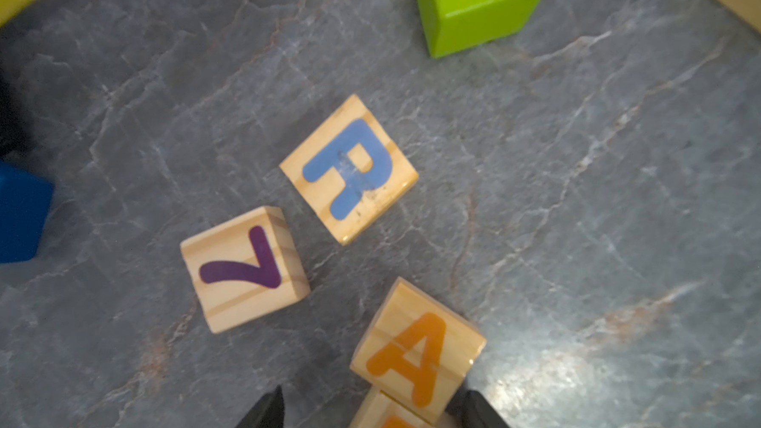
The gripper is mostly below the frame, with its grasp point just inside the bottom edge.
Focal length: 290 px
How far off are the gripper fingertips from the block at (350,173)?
About 7.2 centimeters straight-line.

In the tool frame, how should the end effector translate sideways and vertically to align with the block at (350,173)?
It's 0.3 centimeters to the left and 6.8 centimeters up.

